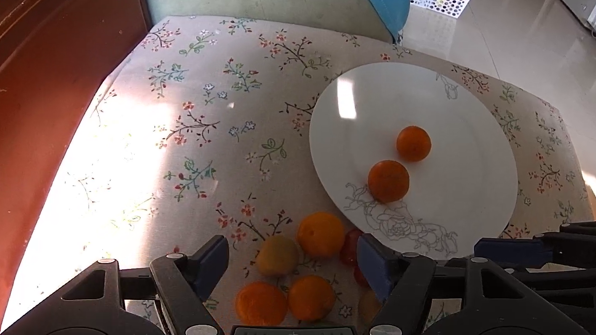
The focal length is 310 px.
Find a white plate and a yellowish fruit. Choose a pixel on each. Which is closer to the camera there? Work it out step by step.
White plate: pixel (462, 136), depth ≈ 28.0 cm
Yellowish fruit: pixel (278, 256), depth ≈ 19.9 cm
Comparison: 19.9 < 28.0
Closer to the camera: yellowish fruit
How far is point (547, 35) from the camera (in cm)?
120.9
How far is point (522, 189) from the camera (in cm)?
26.1
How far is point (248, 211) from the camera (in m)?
0.232
